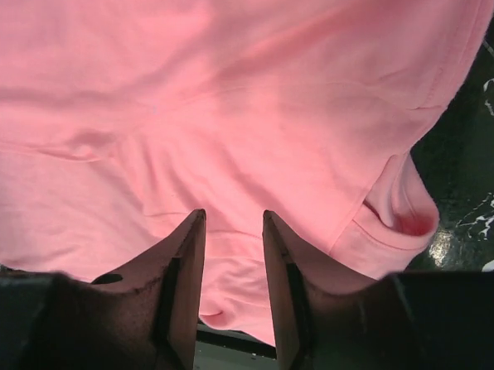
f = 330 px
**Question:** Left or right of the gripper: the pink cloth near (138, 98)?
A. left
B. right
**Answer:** A. left

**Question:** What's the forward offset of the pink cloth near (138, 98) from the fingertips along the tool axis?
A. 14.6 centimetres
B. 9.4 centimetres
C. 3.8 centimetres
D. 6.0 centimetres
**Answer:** B. 9.4 centimetres

